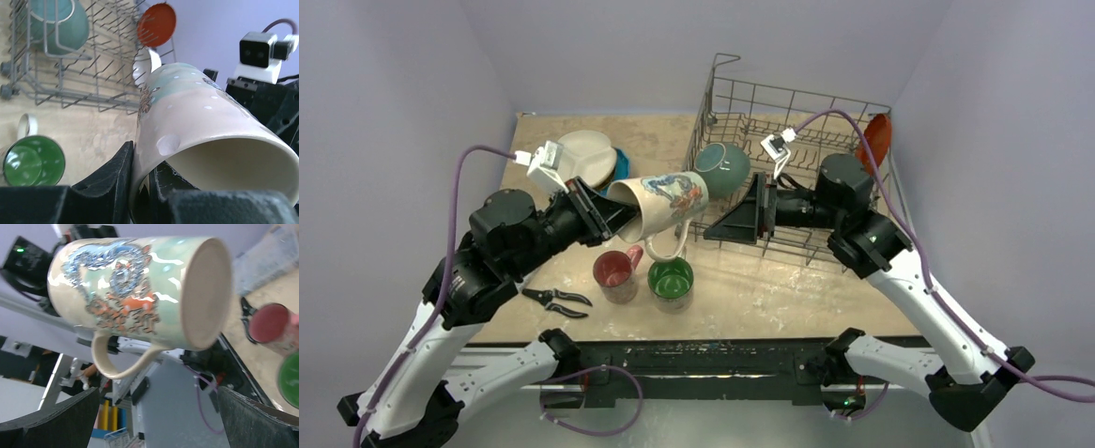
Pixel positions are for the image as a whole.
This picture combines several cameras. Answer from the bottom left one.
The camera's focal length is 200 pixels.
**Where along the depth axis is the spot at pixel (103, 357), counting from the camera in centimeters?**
22.1 centimeters

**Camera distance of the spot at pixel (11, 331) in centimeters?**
91.3 centimeters

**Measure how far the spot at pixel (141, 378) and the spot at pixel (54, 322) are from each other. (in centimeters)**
49.4 centimeters

